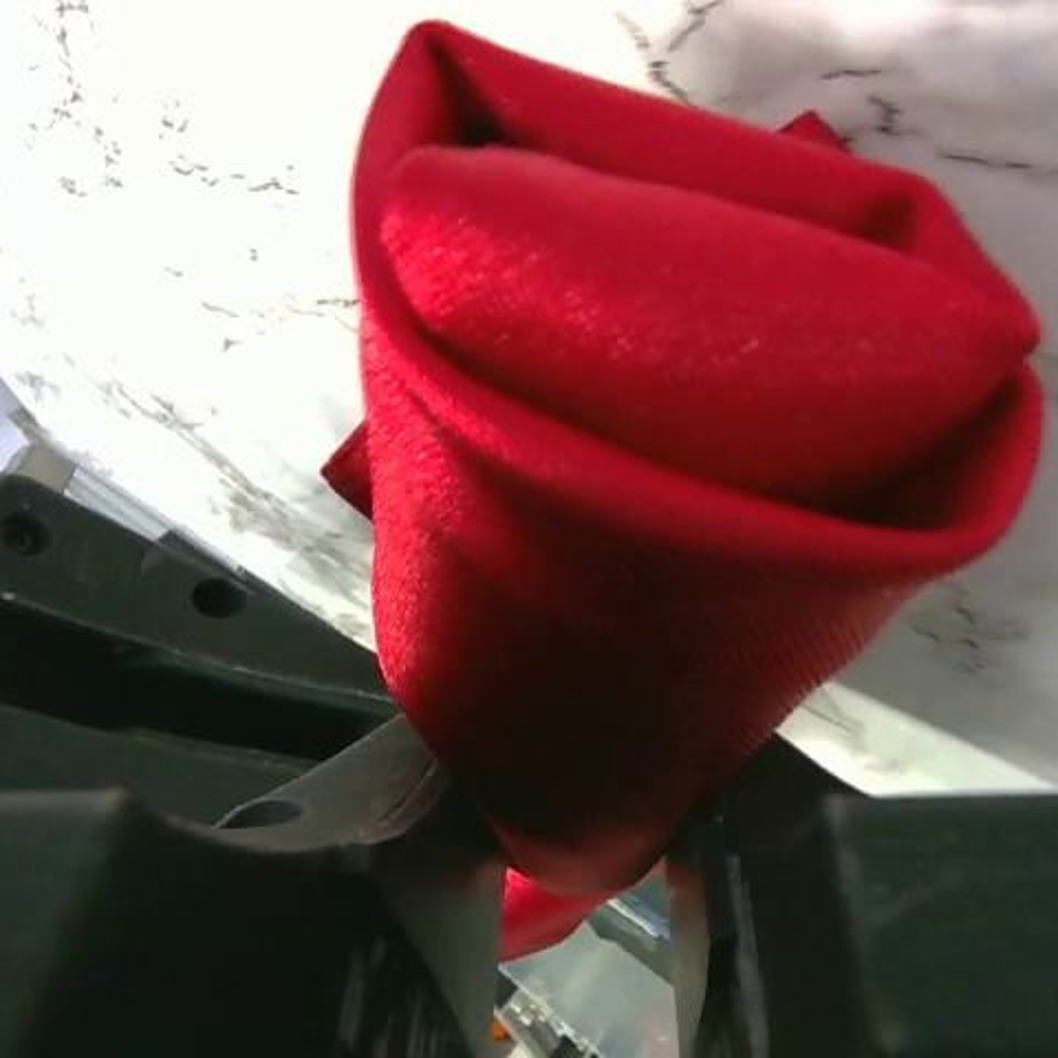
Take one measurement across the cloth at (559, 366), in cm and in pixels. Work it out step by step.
Actual span ≈ 5.3 cm
Opposite edges: (359, 155), (841, 664)
Span in the image = √((841 - 359)² + (664 - 155)²) = 701 px
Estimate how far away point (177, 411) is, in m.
0.295
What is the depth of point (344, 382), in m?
0.190
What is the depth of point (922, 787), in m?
0.145
